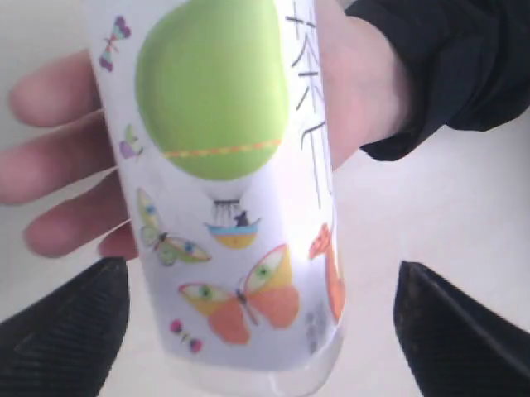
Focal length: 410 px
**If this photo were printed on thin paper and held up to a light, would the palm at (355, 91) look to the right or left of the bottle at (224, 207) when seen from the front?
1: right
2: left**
1

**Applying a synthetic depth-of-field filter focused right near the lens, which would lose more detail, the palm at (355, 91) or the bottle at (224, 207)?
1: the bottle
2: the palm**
2

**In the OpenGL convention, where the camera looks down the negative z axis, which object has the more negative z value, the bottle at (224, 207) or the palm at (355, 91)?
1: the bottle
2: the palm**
2

